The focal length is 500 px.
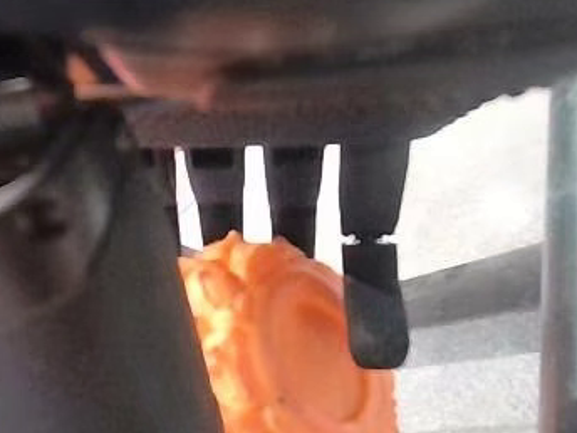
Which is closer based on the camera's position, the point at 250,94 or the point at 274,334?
the point at 250,94

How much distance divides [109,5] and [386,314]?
0.10m

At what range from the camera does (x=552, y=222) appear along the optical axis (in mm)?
232

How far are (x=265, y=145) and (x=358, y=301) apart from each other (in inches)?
2.44

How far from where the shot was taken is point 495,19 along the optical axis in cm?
5.3

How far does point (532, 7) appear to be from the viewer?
0.05 metres

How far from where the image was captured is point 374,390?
0.429 ft

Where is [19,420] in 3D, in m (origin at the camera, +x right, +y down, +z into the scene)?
(-0.027, 0.020, 0.046)

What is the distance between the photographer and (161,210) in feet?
0.20

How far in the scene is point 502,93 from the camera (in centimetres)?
6.3

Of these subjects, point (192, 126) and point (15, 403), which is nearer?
point (15, 403)

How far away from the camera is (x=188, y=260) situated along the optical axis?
0.404 feet

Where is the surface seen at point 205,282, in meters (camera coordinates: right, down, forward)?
(-0.020, 0.016, 0.119)

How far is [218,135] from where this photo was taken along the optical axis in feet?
0.24

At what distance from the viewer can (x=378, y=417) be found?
12.7 cm

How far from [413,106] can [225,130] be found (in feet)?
0.08

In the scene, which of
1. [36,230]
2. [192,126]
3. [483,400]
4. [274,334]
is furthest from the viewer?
[483,400]

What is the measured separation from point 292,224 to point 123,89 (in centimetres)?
9.3

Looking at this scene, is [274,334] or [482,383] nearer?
[274,334]

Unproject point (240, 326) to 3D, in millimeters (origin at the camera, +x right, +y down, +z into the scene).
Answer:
(-10, 25, 110)

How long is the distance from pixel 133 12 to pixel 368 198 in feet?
0.27

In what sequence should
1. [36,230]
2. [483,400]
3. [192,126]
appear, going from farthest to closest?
[483,400], [192,126], [36,230]

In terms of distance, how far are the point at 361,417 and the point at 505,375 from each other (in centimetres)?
48.6
